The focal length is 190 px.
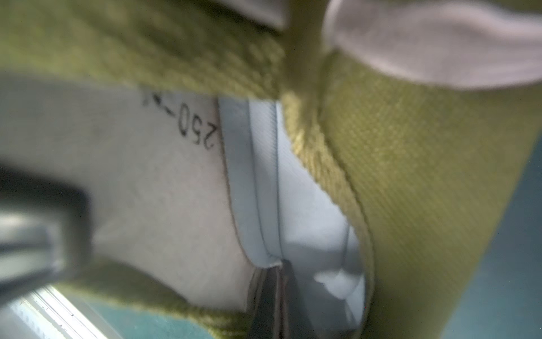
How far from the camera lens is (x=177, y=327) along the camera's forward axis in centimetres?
17.5

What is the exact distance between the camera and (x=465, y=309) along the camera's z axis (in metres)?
0.10

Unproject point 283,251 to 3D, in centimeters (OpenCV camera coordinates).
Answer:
(0.5, 3.9, 9.4)

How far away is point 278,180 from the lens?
8.0 centimetres

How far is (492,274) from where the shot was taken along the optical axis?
0.300 ft

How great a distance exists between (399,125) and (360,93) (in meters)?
0.01

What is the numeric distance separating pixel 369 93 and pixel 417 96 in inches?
0.46

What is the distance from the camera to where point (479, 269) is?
0.304 feet

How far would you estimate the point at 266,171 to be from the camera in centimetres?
8.0

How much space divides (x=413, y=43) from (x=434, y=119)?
2.0cm

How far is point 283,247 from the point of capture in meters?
0.09

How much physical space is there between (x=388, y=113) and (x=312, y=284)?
0.282ft

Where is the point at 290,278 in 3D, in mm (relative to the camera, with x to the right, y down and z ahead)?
(7, 46, 84)

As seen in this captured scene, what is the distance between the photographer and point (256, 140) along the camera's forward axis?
0.08m

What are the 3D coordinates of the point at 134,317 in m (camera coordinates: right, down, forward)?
(-0.142, 0.143, 0.194)

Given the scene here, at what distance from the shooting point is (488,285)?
93 mm
